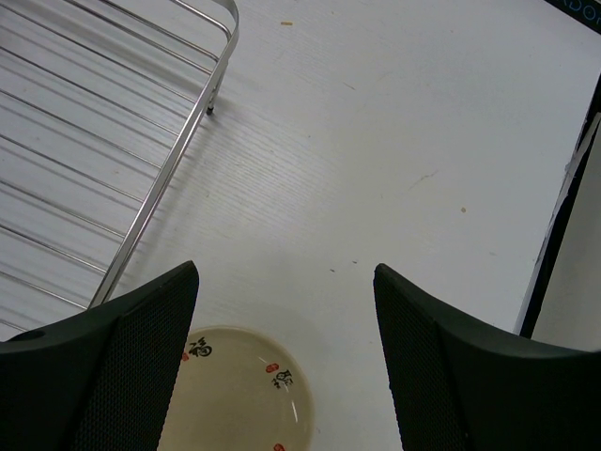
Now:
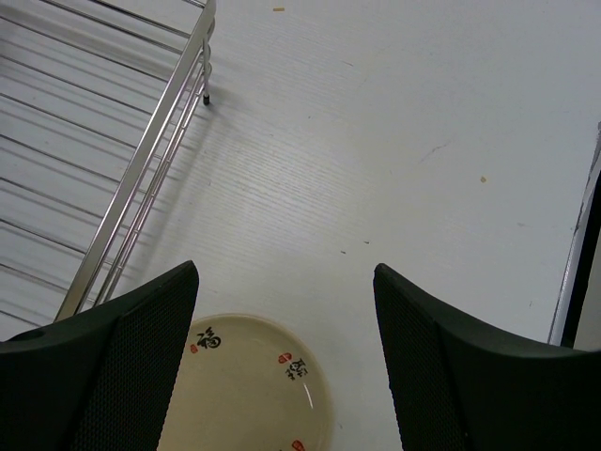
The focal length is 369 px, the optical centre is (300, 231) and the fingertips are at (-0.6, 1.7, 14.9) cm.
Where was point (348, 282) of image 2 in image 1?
[336, 298]
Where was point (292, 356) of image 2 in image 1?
[279, 366]
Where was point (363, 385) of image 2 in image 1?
[343, 393]
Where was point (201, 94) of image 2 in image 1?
[207, 105]
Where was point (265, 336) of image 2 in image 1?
[254, 347]
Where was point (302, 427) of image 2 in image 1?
[285, 431]
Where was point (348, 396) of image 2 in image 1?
[328, 403]
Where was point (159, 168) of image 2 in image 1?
[159, 177]
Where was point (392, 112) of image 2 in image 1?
[387, 138]
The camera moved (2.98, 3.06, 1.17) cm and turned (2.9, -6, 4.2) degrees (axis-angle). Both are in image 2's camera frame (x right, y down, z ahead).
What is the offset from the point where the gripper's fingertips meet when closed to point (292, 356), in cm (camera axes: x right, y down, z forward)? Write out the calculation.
In image 1: (279, 366)
Lens distortion: small
Without the rotation = (279, 366) rotated by (-2.9, 6, -4.2) degrees = (328, 388)
Parallax in x = 328 - 292 = 36 px
Pixels from centre = 328 - 300 = 28 px
Depth = (focal length * move right - pixels from centre * move ahead) / parallax = (369 * 2.98 - 28 * 1.17) / 36 = (1099.62 - 32.76) / 36 = 1066.86 / 36 = 29.6 cm
Right of the camera = (x - centre x) * depth / focal length = (292 - 300) * 29.6 / 369 = -0.6 cm
Down from the camera = (y - centre y) * depth / focal length = (356 - 231) * 29.6 / 369 = 10.0 cm
Offset = (right, down, depth) - fingertips = (-0.6, 10.0, 29.6) - (-0.6, 1.7, 14.9) = (0.0, 8.3, 14.7) cm
Between the fingers? no
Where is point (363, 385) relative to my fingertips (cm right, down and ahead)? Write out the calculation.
In image 1: (343, 393)
Lens distortion: small
Without the rotation = (343, 393) rotated by (-2.9, 6, -4.2) degrees = (397, 414)
Parallax in x = 397 - 363 = 34 px
Pixels from centre = 397 - 300 = 97 px
Depth = (focal length * move right - pixels from centre * move ahead) / parallax = (369 * 2.98 - 97 * 1.17) / 34 = (1099.62 - 113.49) / 34 = 986.13 / 34 = 29.0 cm
Right of the camera = (x - centre x) * depth / focal length = (363 - 300) * 29.0 / 369 = 5.0 cm
Down from the camera = (y - centre y) * depth / focal length = (385 - 231) * 29.0 / 369 = 12.1 cm
Offset = (right, down, depth) - fingertips = (5.0, 12.1, 29.0) - (-0.6, 1.7, 14.9) = (5.6, 10.4, 14.1) cm
Between the fingers? no
